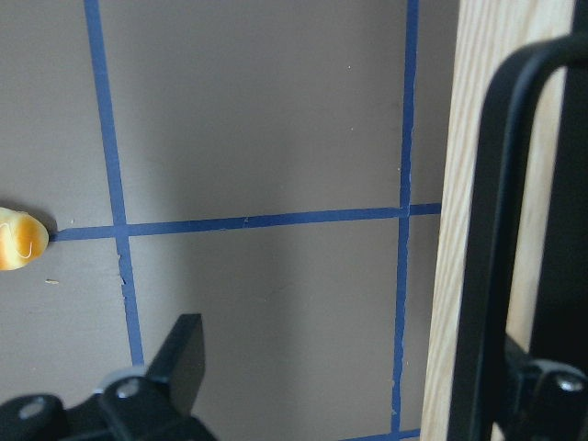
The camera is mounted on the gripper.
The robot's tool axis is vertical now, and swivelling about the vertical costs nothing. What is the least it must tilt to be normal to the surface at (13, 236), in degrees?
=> 18°
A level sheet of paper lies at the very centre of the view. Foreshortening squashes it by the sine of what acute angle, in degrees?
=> 73°
